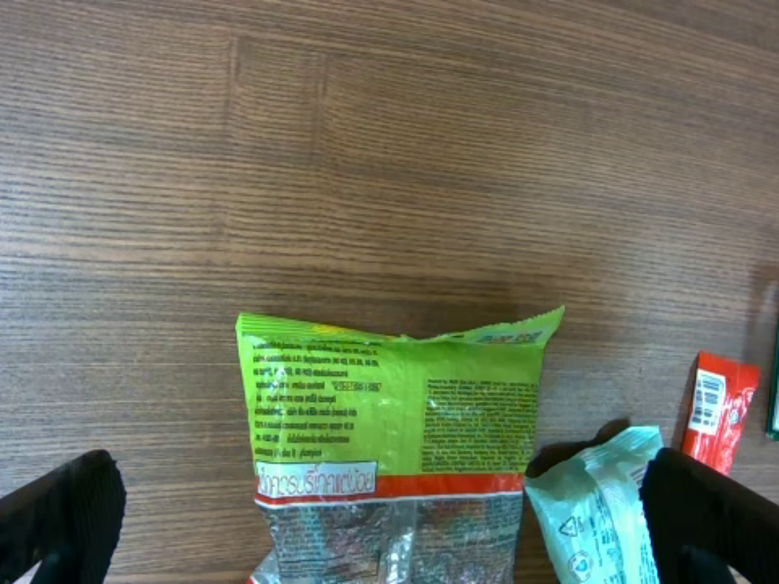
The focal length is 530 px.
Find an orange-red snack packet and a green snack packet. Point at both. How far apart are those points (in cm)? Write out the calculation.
Orange-red snack packet: at (726, 378), depth ≈ 28.4 cm
Green snack packet: at (393, 416), depth ≈ 20.7 cm
Offset in the image plane ≈ 18.2 cm
Depth offset = 28.4 − 20.7 = 7.7 cm
Distance = √(offset in the image plane² + depth offset²) = √(18.2² + 7.7²) = 19.8 cm
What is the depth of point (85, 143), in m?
0.198
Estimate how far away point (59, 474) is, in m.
0.081
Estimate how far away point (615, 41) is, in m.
0.264
